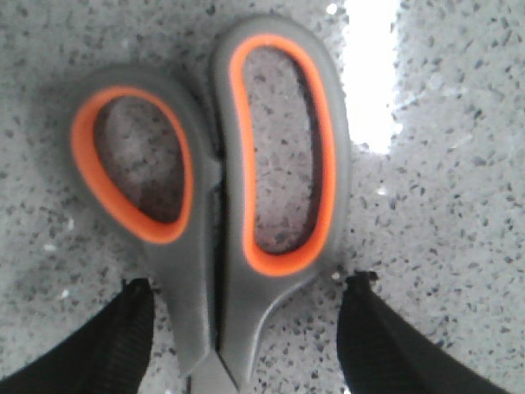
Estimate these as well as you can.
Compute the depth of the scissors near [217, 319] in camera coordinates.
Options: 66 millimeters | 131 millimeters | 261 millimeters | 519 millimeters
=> 131 millimeters
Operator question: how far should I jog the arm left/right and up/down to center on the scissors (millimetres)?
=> left: 9 millimeters, down: 11 millimeters
